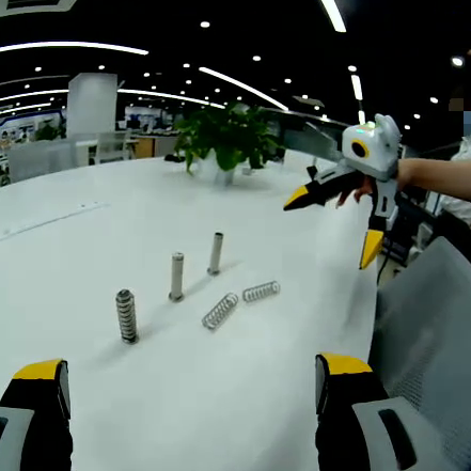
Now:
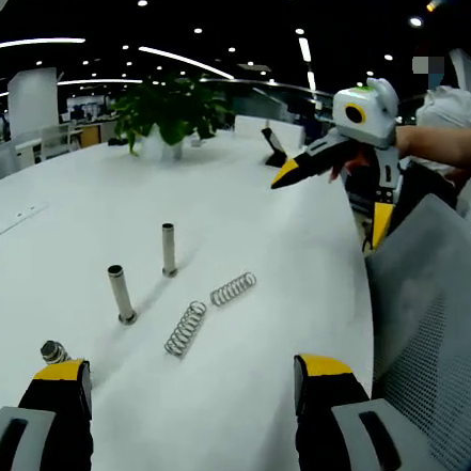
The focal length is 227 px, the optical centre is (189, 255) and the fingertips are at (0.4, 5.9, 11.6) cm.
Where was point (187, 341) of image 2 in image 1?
[219, 321]
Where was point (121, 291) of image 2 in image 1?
[178, 273]
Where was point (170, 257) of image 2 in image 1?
[216, 260]
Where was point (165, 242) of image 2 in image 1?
[214, 247]
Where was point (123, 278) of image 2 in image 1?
[182, 264]
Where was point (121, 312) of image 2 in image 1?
[172, 291]
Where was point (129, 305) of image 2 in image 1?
[180, 287]
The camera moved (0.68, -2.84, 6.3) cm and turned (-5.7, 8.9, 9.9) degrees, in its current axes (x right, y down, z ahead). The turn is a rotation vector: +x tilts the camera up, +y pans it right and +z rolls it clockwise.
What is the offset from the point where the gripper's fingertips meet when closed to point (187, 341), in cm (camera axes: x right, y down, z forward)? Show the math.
Match in image 1: (219, 321)
Lens distortion: small
Without the rotation = (219, 321) rotated by (5.7, -8.9, -9.9) degrees = (192, 294)
Disparity in y = 294 - 341 = -47 px
Pixels from centre = 294 - 255 = 39 px
Depth = (focal length * move down - pixels from centre * move ahead) / disparity = (227 * (-2.84) - 39 * 6.3) / (-47) = (-644.68 - 245.7) / (-47) = -890.38 / (-47) = 18.9 cm
Right of the camera ≈ -0.1 cm
Down from the camera ≈ 7.6 cm
From the fingertips = (right, down, depth) - fingertips = (-0.1, 7.6, 18.9) - (0.4, 5.9, 11.6) = (-0.5, 1.7, 7.3) cm
Is that point where the fingertips would close? no
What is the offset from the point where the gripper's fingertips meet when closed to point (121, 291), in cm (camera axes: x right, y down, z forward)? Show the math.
Match in image 1: (178, 273)
Lens distortion: small
Without the rotation = (178, 273) rotated by (5.7, -8.9, -9.9) degrees = (144, 255)
Disparity in y = 255 - 291 = -36 px
Pixels from centre = 255 - 255 = 0 px
Depth = (focal length * move down - pixels from centre * move ahead) / disparity = (227 * (-2.84) - 0 * 6.3) / (-36) = (-644.68 - 0) / (-36) = -644.68 / (-36) = 17.9 cm
Right of the camera ≈ -5.6 cm
Down from the camera ≈ 2.9 cm
From the fingertips = (right, down, depth) - fingertips = (-5.6, 2.9, 17.9) - (0.4, 5.9, 11.6) = (-6.0, -3.0, 6.3) cm
Is that point where the fingertips would close? no
